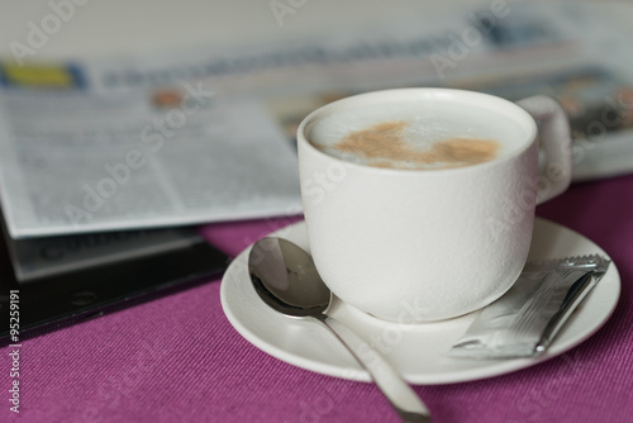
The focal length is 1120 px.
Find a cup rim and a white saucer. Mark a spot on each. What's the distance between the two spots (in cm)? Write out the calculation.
Cup rim: pixel (426, 95), depth ≈ 44.5 cm
White saucer: pixel (407, 340), depth ≈ 39.9 cm
Gap in the image plane ≈ 9.3 cm
Depth gap = 44.5 - 39.9 = 4.6 cm
Distance = sqrt(gap in the image plane^2 + depth gap^2) = sqrt(9.3^2 + 4.6^2) = 10.4 cm
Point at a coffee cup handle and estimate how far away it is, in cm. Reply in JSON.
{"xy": [551, 146], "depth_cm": 46.0}
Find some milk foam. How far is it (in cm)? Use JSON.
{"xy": [415, 131], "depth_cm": 42.2}
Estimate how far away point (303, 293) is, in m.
0.429
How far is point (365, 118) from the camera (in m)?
0.436
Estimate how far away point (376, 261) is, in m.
0.392
